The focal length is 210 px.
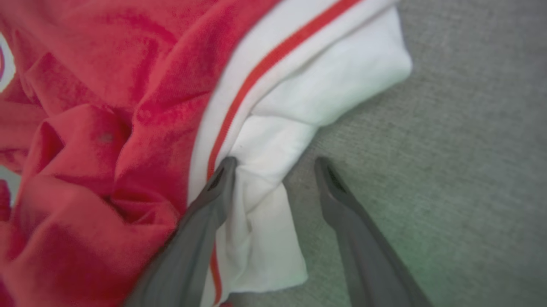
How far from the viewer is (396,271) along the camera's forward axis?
57mm

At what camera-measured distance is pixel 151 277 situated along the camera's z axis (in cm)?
5.7

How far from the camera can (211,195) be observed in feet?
0.273
